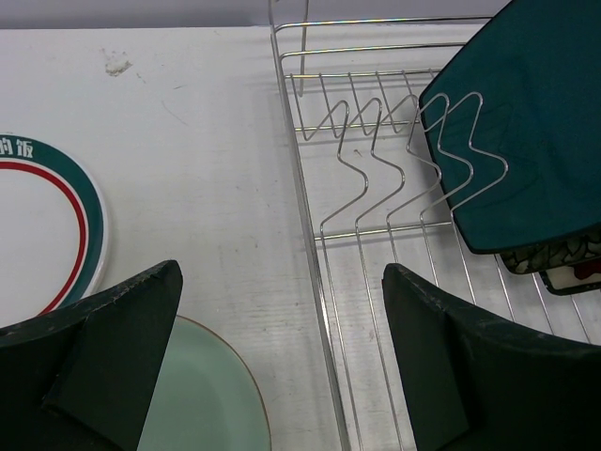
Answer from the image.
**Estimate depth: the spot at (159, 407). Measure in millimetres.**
About 276 millimetres

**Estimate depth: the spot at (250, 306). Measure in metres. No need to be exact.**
About 0.31 metres

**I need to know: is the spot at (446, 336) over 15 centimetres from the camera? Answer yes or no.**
No

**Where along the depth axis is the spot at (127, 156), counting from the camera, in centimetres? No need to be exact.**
About 35 centimetres

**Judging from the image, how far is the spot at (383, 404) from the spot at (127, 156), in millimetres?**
About 319 millimetres

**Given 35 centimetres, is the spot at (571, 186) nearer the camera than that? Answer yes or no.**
Yes

